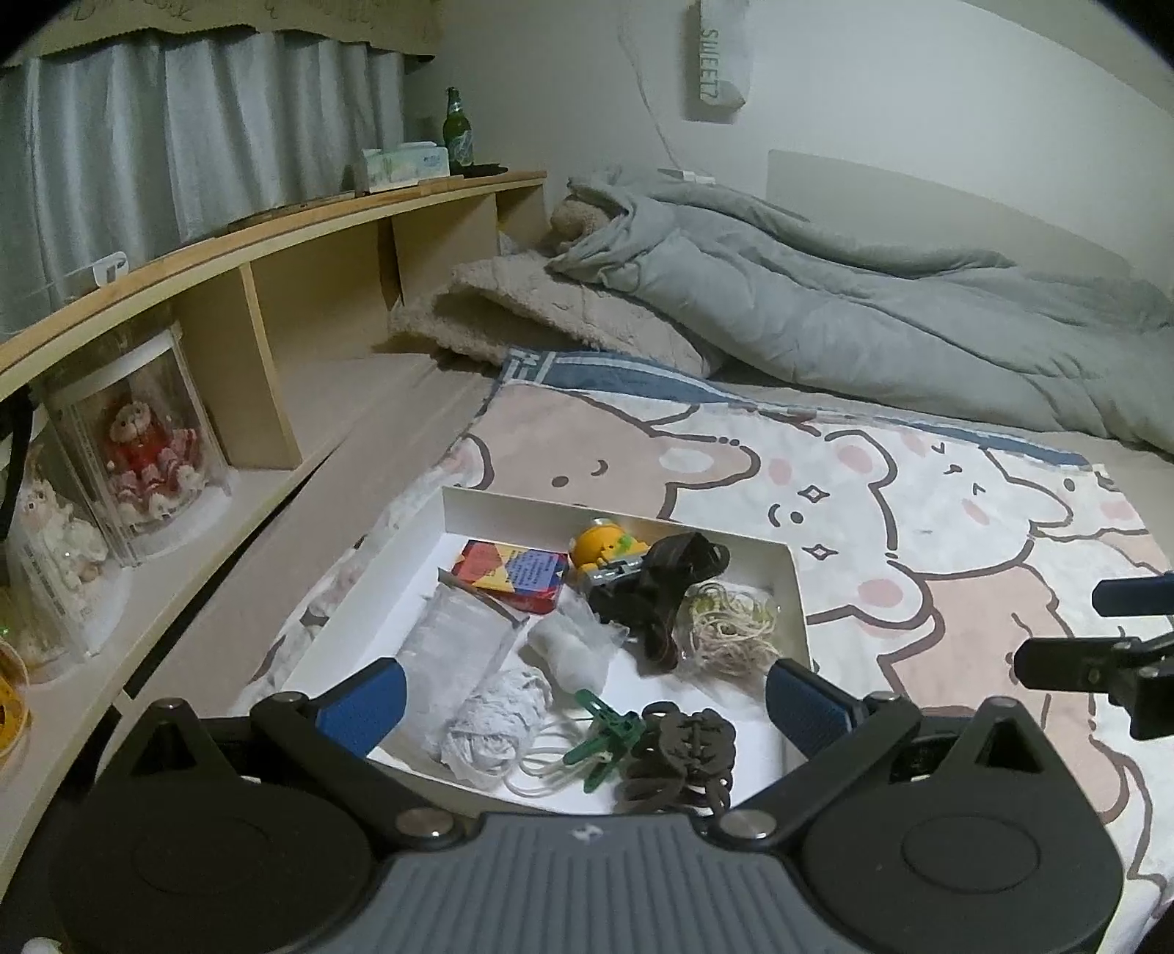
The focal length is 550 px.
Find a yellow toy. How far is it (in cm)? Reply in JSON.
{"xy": [606, 546], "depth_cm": 42.4}
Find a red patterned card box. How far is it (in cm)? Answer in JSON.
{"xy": [515, 575], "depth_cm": 43.7}
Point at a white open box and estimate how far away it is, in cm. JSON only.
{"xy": [789, 589], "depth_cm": 42.5}
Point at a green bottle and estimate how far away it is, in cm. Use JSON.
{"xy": [456, 133], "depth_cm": 104.8}
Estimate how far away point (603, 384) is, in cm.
75.6
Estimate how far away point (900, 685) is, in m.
0.369
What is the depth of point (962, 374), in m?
0.756
